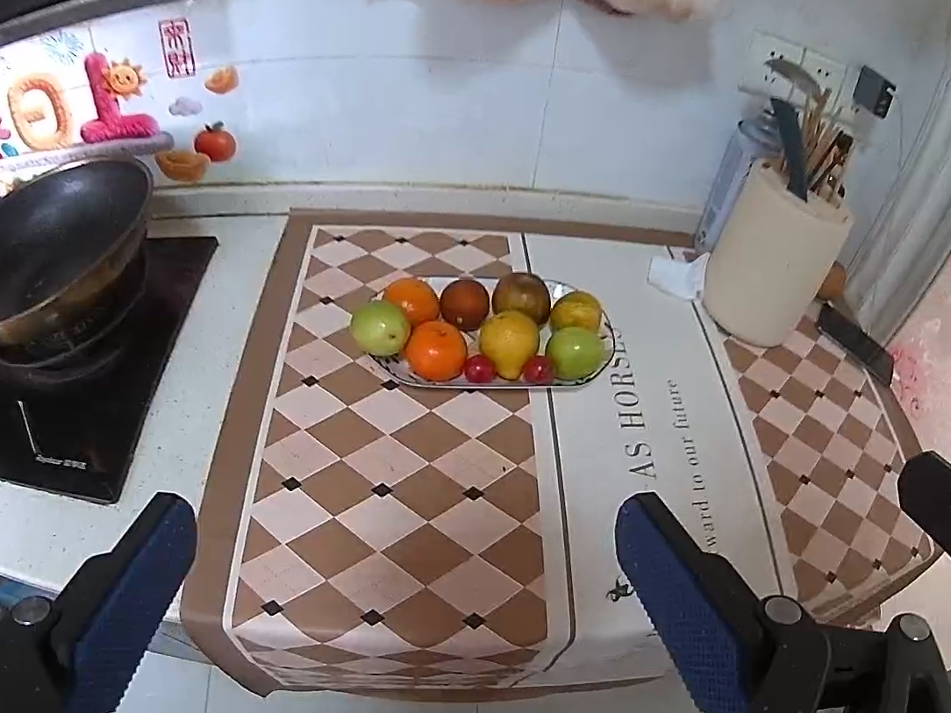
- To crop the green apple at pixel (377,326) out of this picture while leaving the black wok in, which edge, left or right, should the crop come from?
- Right.
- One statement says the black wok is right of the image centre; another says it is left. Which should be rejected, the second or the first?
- The first.
